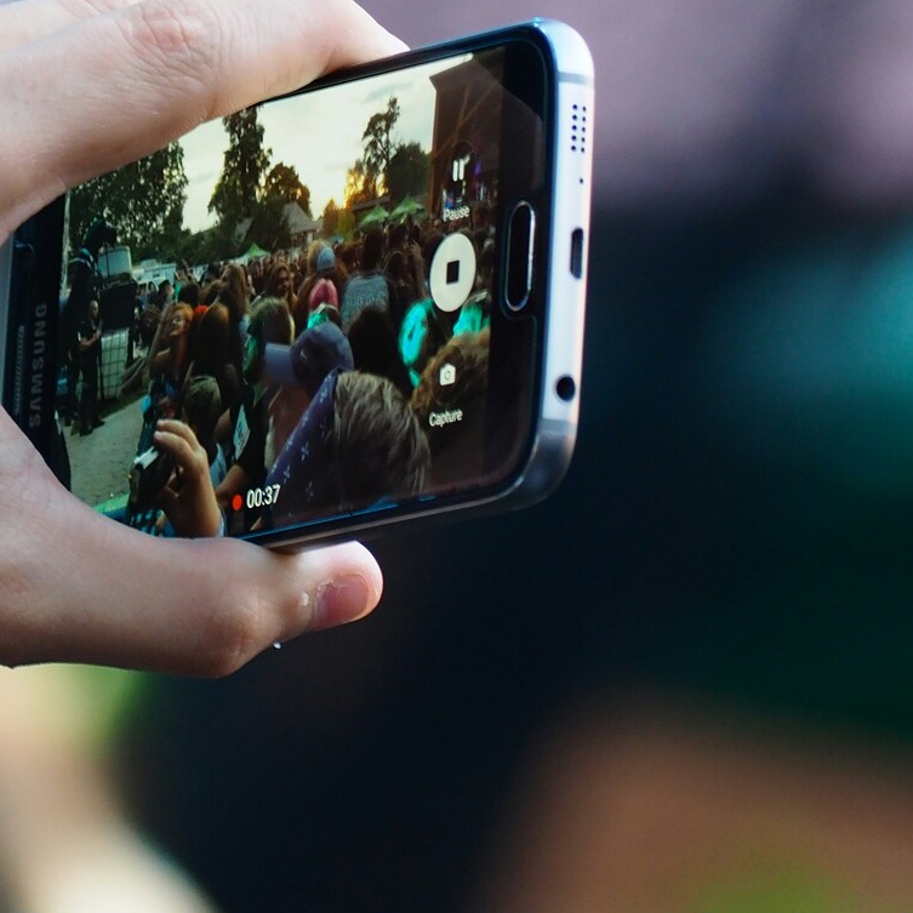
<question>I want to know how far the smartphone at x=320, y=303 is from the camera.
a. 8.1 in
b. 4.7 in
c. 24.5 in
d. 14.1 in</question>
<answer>d</answer>
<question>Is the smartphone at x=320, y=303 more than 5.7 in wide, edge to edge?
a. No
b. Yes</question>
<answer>a</answer>
